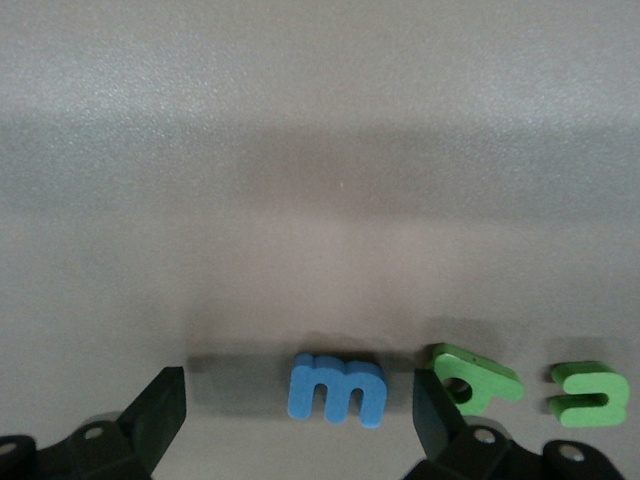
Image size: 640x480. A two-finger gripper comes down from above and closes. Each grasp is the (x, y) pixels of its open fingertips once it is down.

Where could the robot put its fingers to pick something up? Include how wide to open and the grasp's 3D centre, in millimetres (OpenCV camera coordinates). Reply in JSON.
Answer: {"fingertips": [[462, 436], [475, 306]], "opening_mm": 57, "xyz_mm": [56, 50, 147]}

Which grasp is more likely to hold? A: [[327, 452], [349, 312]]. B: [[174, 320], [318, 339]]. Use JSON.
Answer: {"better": "A", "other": "misses"}

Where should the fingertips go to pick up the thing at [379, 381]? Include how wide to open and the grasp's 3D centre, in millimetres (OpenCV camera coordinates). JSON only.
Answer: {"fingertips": [[329, 436], [345, 332]], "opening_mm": 47, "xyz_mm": [5, 55, 150]}

